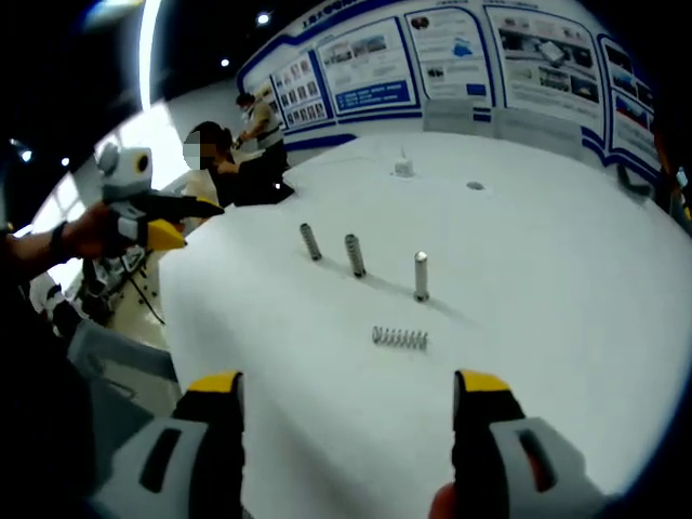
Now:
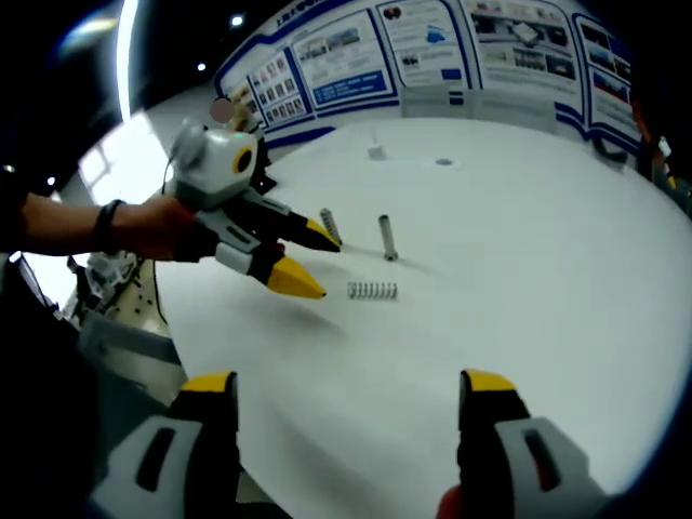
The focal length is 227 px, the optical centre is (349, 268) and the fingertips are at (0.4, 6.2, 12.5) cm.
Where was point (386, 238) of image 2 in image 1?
[420, 279]
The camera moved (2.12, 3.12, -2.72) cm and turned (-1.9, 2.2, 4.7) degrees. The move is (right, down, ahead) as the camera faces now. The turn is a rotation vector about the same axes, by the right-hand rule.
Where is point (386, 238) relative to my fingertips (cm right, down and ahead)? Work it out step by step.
In image 1: (420, 279)
Lens distortion: small
Corrected for the turn = (420, 279) rotated by (1.9, -2.2, -4.7) degrees = (411, 266)
Parallax in y = 266 − 238 = 28 px
Pixels from centre = 266 − 268 = -2 px
Depth = (focal length × move down − pixels from centre × move ahead) / parallax = (227 × 3.12 − (-2) × (-2.72)) / 28 = (708.24 − 5.44) / 28 = 702.8 / 28 = 25.1 cm
Right of the camera = (x − centre x) × depth / focal length = (386 − 349) × 25.1 / 227 = 4.1 cm
Down from the camera = (y − centre y) × depth / focal length = (238 − 268) × 25.1 / 227 = -3.3 cm
Offset = (right, down, depth) − fingertips = (4.1, -3.3, 25.1) − (0.4, 6.2, 12.5) = (3.7, -9.5, 12.6) cm
Between the fingers? no
